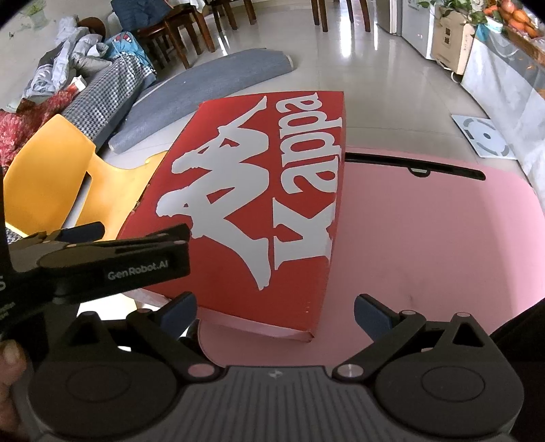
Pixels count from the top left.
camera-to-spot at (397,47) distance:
48.2 in
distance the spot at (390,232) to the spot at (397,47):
67.6 in
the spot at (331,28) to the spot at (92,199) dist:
85.1 in
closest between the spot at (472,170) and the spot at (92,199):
the spot at (472,170)
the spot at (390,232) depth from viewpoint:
12.9 in
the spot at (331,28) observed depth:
60.9 in
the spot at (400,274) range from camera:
11.7 in
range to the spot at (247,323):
7.7 in
